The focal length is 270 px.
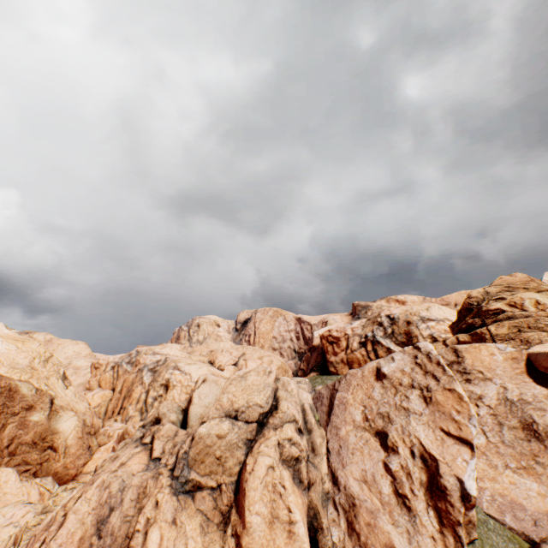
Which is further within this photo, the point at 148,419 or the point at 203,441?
the point at 148,419

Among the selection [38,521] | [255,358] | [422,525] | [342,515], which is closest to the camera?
[422,525]

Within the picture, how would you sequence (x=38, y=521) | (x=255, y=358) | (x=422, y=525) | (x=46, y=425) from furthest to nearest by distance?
(x=255, y=358) > (x=46, y=425) > (x=38, y=521) > (x=422, y=525)

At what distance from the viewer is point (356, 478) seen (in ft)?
30.5

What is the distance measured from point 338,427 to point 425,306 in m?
62.0

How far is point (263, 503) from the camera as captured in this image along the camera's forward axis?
795cm

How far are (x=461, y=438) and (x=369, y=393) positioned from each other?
10.6 feet

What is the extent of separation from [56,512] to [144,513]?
426cm

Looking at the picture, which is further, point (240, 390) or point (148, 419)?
point (148, 419)

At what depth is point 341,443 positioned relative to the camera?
10266 mm

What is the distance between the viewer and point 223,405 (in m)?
10.8

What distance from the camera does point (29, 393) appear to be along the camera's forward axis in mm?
30062

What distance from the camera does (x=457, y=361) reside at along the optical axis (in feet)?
40.4

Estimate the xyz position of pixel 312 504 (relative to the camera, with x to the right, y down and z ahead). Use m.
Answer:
(1.26, 7.48, 8.88)

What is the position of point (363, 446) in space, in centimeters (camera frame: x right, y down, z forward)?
(320, 618, 981)

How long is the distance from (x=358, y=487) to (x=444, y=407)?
12.9 ft

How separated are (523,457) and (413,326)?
178 feet

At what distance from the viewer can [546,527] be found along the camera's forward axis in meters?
7.75

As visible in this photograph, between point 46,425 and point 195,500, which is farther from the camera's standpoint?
point 46,425

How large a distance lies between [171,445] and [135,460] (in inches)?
52.8

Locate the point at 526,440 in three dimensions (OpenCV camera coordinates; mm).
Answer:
(8700, 5746, 9453)

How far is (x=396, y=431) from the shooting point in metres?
9.41

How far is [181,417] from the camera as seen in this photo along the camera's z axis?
48.1ft
